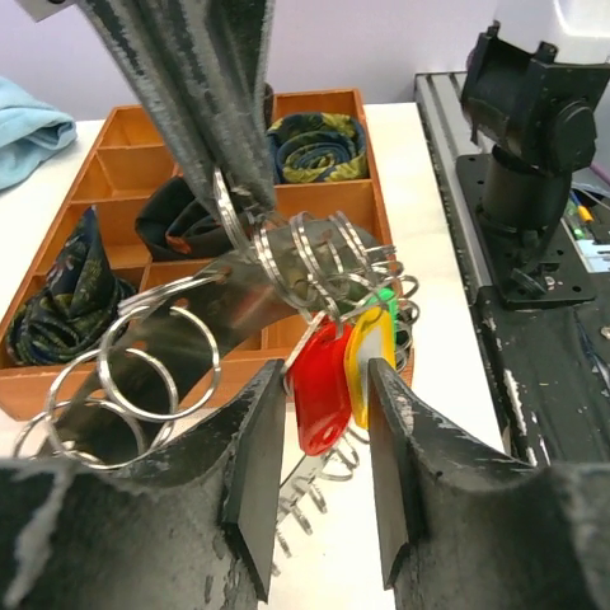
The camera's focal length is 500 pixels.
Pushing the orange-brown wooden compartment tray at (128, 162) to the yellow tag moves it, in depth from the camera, closer
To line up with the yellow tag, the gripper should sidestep right.
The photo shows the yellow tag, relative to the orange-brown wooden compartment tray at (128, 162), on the right.
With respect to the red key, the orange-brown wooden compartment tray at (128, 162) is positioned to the left in the frame.
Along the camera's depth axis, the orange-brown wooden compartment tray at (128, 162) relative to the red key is farther.
